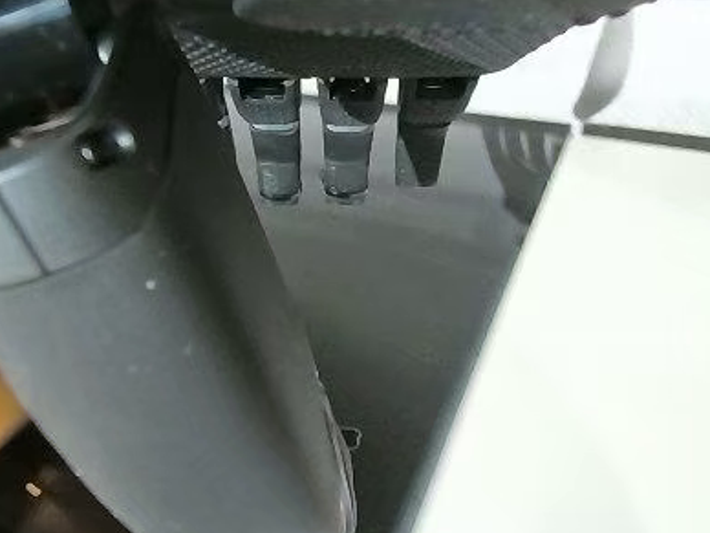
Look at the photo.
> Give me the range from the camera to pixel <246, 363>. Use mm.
69
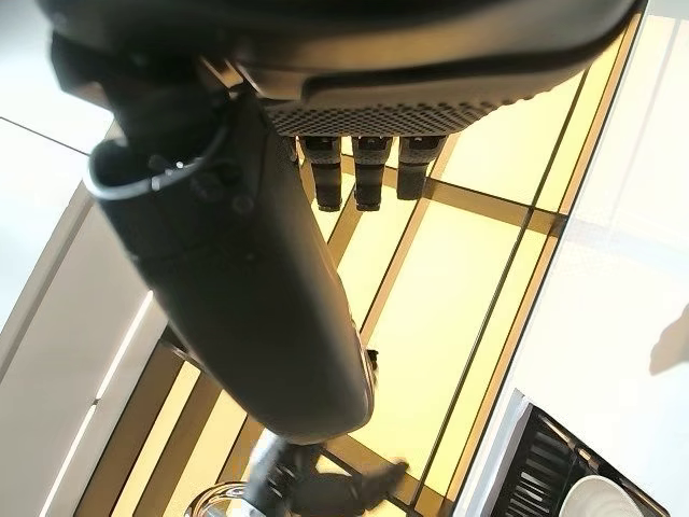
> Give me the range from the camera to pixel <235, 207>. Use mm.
47
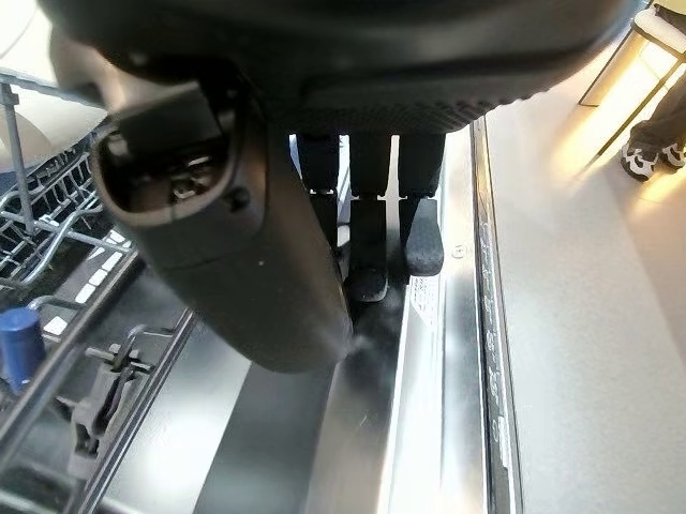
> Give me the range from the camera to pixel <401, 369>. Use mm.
132
